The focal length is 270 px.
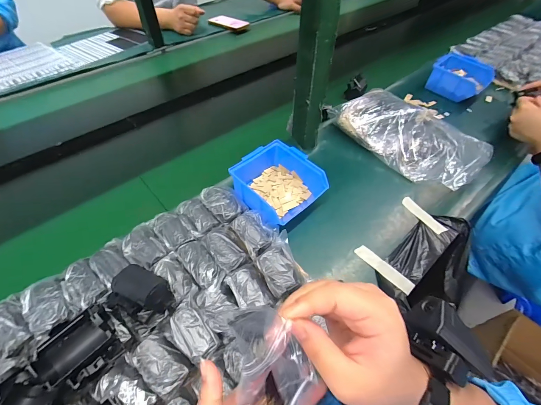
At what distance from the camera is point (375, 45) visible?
1.138 metres

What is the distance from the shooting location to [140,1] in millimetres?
819

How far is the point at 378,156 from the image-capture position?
1.933ft

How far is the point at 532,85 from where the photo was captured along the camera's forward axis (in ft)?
2.274

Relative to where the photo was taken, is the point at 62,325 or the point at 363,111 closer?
the point at 62,325

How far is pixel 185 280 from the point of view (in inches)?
14.52

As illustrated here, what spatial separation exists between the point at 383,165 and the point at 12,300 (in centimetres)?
64.7

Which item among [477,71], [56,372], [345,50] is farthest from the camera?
[345,50]

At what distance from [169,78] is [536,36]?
124.4 cm

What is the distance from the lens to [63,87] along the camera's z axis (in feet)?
2.744

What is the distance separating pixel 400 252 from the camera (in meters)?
0.453

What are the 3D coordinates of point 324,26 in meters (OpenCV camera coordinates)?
(0.079, -0.261, 0.403)

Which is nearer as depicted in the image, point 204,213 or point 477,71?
point 204,213

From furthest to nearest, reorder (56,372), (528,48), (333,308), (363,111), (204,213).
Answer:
(528,48), (363,111), (204,213), (56,372), (333,308)

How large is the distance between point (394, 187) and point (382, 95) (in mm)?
228

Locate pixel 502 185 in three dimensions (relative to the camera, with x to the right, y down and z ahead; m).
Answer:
(0.591, -0.043, 0.695)

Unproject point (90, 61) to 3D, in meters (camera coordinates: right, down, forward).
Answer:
(-0.582, -0.457, 0.880)

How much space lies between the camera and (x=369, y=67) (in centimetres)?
111.7

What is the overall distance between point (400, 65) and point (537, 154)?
0.609 m

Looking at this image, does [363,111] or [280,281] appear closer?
[280,281]

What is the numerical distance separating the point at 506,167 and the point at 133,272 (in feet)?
2.423

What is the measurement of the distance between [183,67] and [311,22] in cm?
76.1

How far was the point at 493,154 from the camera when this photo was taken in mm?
538
